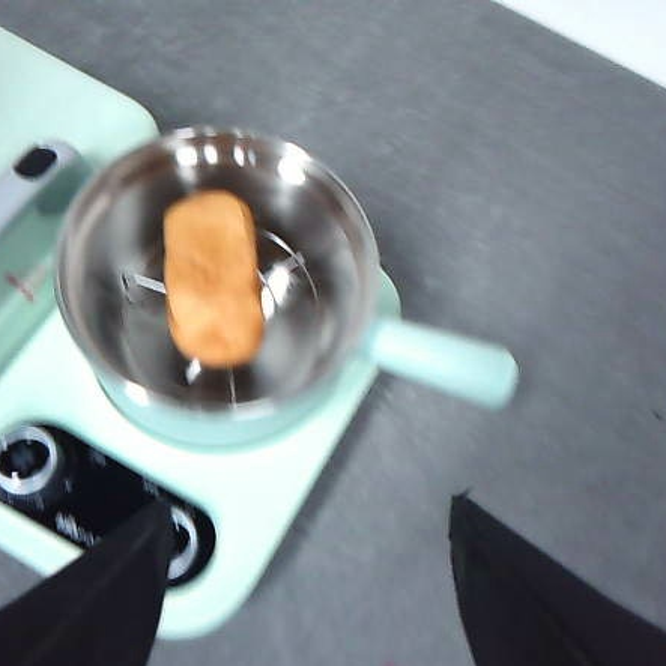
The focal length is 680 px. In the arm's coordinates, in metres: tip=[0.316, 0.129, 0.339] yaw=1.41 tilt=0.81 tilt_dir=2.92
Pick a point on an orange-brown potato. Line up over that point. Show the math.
Orange-brown potato: pixel (215, 322)
Going straight down, the gripper lands at: (271, 630)
Error right in the picture: about -0.036 m
Error up in the picture: about 0.131 m
Picture right, in the arm's axes = (cos(yaw), sin(yaw)) = (cos(1.41), sin(1.41)) = (0.160, 0.987)
Picture up, in the arm's axes = (-sin(yaw), cos(yaw)) = (-0.987, 0.160)
Move = error right * picture right + error up * picture up = -0.036 * (0.160, 0.987) + 0.131 * (-0.987, 0.160) = (-0.135, -0.015) m
New position = tip + move = (0.316, 0.129) + (-0.135, -0.015) = (0.181, 0.114) m
Distance to move = sqrt((-0.135)^2 + (-0.015)^2) = 0.136 m
Lined up before moving (within 0.02 m)? 0.136 >= 0.02, so no
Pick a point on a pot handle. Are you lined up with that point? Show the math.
Pot handle: pixel (472, 369)
Going straight down, the gripper lands at: (271, 630)
Error right in the picture: about 0.096 m
Error up in the picture: about 0.120 m
Picture right, in the arm's axes = (cos(yaw), sin(yaw)) = (cos(1.41), sin(1.41)) = (0.160, 0.987)
Picture up, in the arm's axes = (-sin(yaw), cos(yaw)) = (-0.987, 0.160)
Move = error right * picture right + error up * picture up = 0.096 * (0.160, 0.987) + 0.120 * (-0.987, 0.160) = (-0.103, 0.114) m
New position = tip + move = (0.316, 0.129) + (-0.103, 0.114) = (0.213, 0.243) m
Distance to move = sqrt((-0.103)^2 + 0.114^2) = 0.154 m
Lined up (within 0.02 m)? 0.154 >= 0.02, so no
